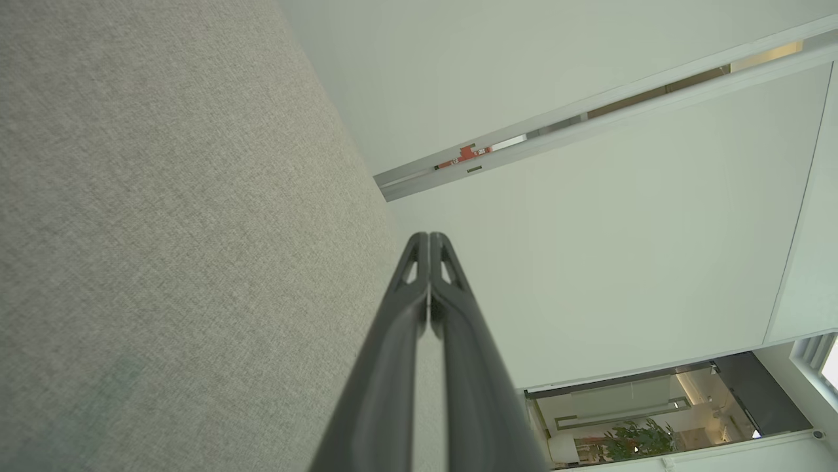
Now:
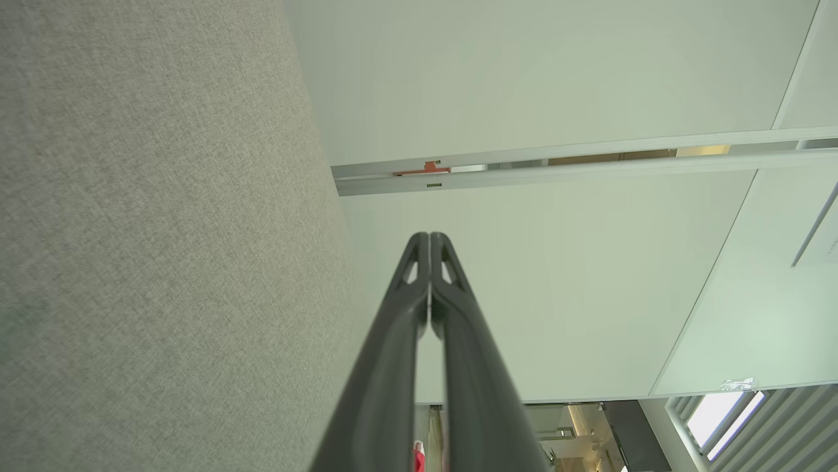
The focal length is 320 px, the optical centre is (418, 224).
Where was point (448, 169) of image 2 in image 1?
[487, 149]
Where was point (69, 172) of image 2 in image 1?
[156, 201]
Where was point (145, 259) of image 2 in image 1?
[227, 265]
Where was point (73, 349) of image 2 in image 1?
[186, 341]
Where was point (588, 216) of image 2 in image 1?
[646, 160]
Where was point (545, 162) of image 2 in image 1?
[584, 117]
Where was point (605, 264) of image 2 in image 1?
[678, 209]
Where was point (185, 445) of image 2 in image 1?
[289, 421]
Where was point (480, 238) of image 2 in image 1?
[534, 211]
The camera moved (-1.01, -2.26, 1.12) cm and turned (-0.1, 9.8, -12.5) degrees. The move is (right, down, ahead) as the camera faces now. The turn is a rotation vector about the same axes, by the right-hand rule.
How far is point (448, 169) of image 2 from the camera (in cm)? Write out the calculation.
In image 1: (487, 149)
Lens distortion: small
With the camera's turn undone = (487, 149) rotated by (0.1, -9.8, 12.5) degrees = (446, 161)
Disparity in y = 161 - 169 = -8 px, too small to triangulate
Estimated depth ≈ 74.2 cm
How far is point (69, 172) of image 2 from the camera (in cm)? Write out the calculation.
In image 1: (156, 201)
Lens distortion: too large to triangulate
Estimated depth ≈ 12.6 cm
